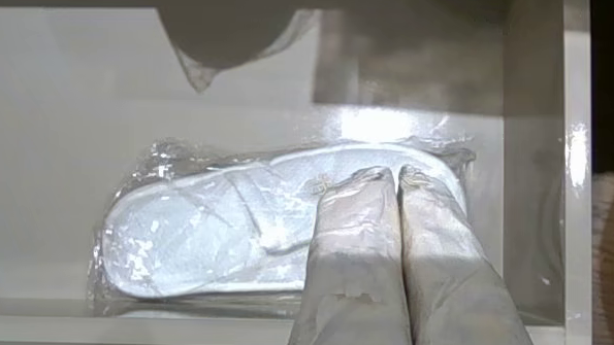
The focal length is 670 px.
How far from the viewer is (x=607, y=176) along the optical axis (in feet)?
2.715

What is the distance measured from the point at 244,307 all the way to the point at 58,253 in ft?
0.500

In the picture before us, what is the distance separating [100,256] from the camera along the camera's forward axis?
467 millimetres

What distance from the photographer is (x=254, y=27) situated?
0.515m

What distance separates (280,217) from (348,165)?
0.059 m

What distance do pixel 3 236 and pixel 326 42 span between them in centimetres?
28.1

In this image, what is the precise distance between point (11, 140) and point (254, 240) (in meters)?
0.207

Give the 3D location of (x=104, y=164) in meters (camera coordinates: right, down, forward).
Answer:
(-0.148, -0.005, 0.506)

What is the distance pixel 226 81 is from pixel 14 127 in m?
0.163

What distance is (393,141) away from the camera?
0.488 meters

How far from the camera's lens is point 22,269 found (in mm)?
498

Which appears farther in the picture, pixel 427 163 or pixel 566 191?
pixel 427 163

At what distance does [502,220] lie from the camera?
474mm

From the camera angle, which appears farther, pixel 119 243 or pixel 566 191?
pixel 119 243

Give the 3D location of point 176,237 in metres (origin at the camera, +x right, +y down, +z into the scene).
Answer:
(-0.087, 0.045, 0.458)

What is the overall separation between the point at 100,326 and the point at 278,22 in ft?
0.899

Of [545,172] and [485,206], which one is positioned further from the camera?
[485,206]

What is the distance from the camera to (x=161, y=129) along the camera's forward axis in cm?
50.8

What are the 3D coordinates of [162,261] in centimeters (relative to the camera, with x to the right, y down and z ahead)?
(-9.7, 6.1, 45.6)

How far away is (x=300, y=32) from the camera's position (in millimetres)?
511

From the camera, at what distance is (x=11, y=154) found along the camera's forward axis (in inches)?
20.13
